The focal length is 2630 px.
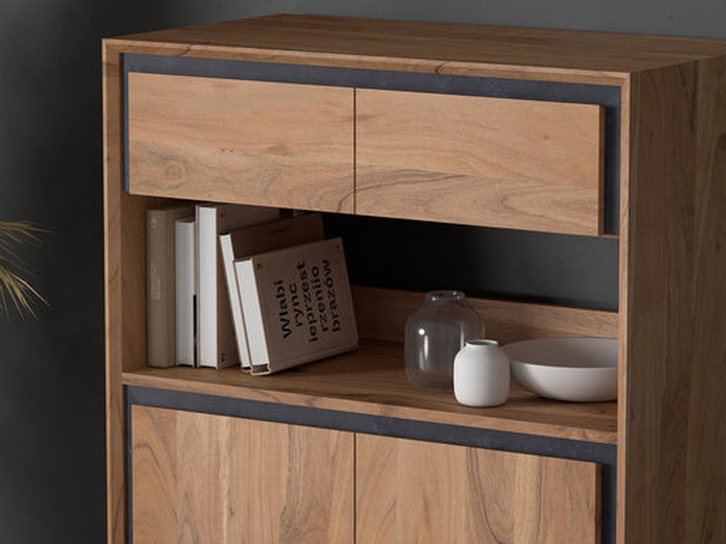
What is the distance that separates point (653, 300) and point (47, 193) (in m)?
2.09

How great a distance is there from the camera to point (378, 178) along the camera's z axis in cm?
421

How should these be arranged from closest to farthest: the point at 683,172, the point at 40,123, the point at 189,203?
the point at 683,172
the point at 189,203
the point at 40,123

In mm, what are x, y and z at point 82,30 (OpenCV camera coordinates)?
(-590, -508, 5541)

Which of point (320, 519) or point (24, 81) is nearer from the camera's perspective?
point (320, 519)

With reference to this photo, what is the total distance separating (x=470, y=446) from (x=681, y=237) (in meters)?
0.48

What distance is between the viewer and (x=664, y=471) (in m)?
4.12

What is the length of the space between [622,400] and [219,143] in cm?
90

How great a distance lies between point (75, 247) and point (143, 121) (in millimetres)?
1225

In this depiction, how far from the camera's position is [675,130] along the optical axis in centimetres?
398

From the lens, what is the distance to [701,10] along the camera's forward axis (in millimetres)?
4559

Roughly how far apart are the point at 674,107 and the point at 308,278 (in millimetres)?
997

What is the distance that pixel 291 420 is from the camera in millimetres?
4458

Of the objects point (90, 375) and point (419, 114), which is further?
point (90, 375)

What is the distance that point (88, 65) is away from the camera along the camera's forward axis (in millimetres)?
5559

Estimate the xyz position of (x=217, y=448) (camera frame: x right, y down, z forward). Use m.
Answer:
(-0.25, 0.31, 4.56)

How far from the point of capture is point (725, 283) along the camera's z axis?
4261 millimetres

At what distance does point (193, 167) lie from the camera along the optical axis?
14.6 ft

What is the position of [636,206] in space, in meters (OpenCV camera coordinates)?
(0.40, -0.10, 3.86)

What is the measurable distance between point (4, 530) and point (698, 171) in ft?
8.10

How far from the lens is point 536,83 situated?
3.96 m

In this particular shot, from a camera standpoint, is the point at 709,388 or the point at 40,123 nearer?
the point at 709,388

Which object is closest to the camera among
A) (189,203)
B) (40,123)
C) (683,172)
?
(683,172)
